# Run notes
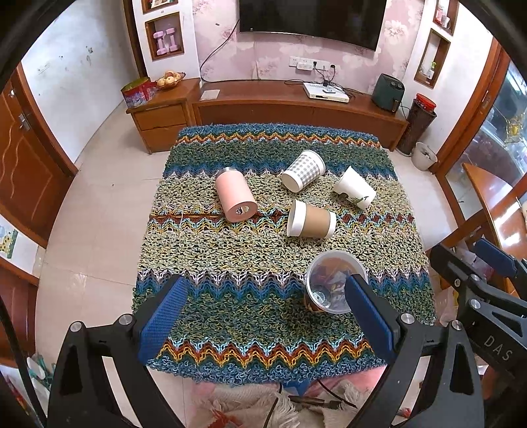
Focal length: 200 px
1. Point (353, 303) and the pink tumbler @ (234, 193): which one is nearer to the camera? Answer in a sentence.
Point (353, 303) sits closer.
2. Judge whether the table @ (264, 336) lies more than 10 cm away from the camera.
yep
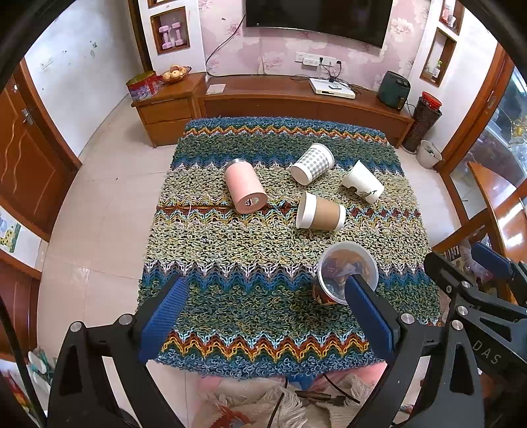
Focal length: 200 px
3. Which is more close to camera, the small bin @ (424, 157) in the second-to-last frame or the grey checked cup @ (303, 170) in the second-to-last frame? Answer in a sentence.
It looks like the grey checked cup is nearer.
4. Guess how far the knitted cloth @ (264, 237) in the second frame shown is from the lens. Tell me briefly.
39.3 cm, roughly.
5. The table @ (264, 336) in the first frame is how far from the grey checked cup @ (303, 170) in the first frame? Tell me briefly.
Around 33.3 cm, point to point.
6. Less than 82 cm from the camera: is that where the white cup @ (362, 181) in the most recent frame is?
yep
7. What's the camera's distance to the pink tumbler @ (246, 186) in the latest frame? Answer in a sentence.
I'd estimate 37.1 cm.
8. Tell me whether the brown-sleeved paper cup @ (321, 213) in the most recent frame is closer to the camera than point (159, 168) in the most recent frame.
yep
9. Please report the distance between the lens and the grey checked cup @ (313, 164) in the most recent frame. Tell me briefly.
About 41.0 cm from the camera.
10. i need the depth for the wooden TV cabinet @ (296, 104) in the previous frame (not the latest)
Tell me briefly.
Somewhere near 124.4 cm.
